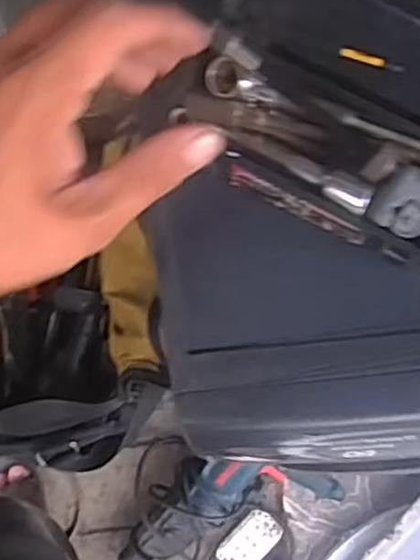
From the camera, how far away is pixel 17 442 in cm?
102.3

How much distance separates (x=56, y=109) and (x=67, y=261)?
0.058 m

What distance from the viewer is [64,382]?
116.4 cm

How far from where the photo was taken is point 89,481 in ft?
3.955

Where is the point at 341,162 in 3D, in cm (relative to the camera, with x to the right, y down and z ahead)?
(7.8, -6.9, 40.6)

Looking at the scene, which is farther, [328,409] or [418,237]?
[328,409]

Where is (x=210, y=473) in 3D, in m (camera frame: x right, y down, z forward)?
(0.003, 0.313, 1.119)

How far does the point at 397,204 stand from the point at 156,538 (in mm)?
909

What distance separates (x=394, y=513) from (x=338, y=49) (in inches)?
36.71

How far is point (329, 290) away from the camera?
463 millimetres

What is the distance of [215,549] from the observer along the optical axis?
1179mm

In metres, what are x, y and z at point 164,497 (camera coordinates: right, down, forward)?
(-0.073, 0.360, 1.146)

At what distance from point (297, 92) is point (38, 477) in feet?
3.206

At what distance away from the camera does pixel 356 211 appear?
0.380 m

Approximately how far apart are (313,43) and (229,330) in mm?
188

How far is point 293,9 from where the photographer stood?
42.3 cm

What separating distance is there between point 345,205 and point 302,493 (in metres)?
0.898

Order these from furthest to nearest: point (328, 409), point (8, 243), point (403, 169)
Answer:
point (328, 409) → point (403, 169) → point (8, 243)

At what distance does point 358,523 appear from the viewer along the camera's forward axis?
118.5 cm

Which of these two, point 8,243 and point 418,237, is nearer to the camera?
point 8,243

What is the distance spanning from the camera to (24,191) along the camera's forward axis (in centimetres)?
26.2

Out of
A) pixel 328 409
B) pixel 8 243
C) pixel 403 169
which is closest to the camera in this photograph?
pixel 8 243

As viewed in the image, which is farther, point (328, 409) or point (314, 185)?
point (328, 409)
